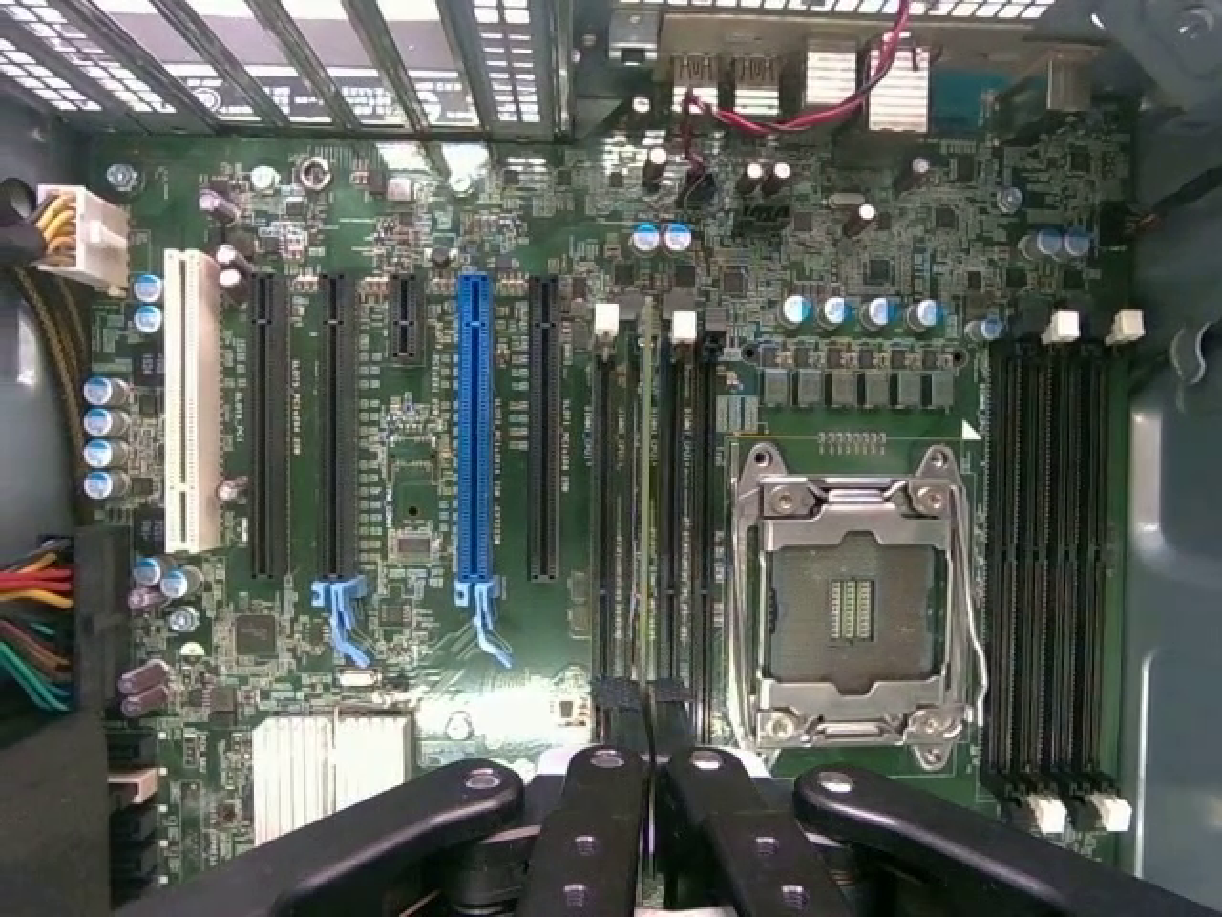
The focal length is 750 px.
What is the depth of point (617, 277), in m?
0.230
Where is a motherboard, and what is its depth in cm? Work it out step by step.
Location: (520, 447)
Edge pixels: (98, 509), (1123, 480)
Apparent size = √((1123 − 98)² + (509 − 480)²) = 1025 px
Real size ≈ 31.8 cm
Distance = focal length × real size / apparent size = 750 × 31.8 / 1025 = 23.3 cm
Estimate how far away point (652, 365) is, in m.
0.228
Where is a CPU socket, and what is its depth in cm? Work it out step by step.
Location: (850, 625)
Edge pixels: (856, 743), (859, 475)
Apparent size = √((859 − 856)² + (743 − 475)²) = 268 px
Real size ≈ 8.3 cm
Distance = focal length × real size / apparent size = 750 × 8.3 / 268 = 23.2 cm
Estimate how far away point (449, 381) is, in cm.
22.8
